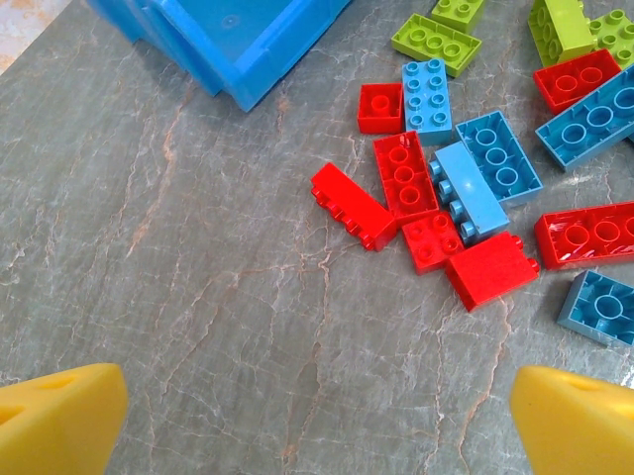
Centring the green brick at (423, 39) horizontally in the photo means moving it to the left.
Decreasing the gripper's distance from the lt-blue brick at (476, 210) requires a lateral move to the right.
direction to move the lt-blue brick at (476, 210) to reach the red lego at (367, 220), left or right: left
